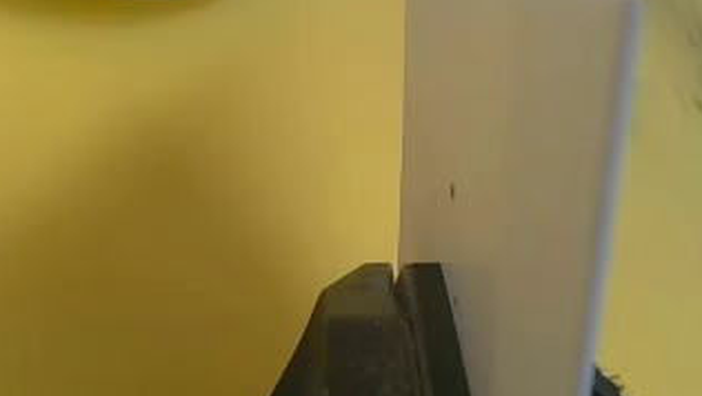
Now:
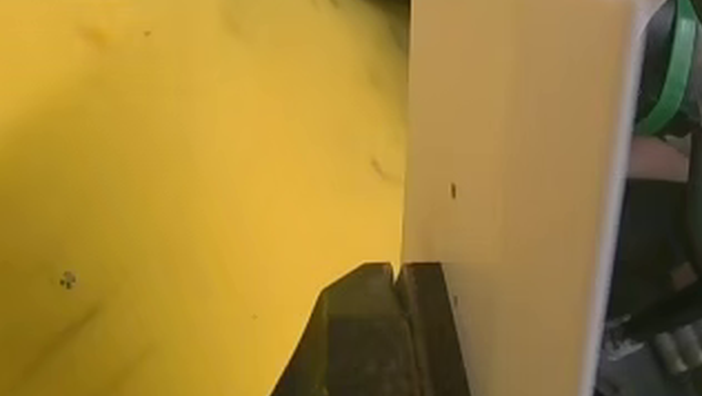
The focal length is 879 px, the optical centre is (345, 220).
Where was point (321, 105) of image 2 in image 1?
[700, 203]
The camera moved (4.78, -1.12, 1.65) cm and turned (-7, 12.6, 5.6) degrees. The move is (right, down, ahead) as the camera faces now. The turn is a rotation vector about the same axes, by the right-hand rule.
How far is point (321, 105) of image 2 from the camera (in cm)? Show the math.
Match in image 1: (700, 203)
Lens distortion: small
Corrected for the turn = (700, 203) rotated by (7, -12.6, -5.6) degrees = (485, 75)
Disparity in x = 485 − 321 = 164 px
Pixels from centre = 485 − 345 = 140 px
Depth = (focal length × move right − pixels from centre × move ahead) ÷ disparity = (879 × 4.78 − 140 × 1.65) ÷ 164 = (4201.62 − 231) ÷ 164 = 3970.62 ÷ 164 = 24.2 cm
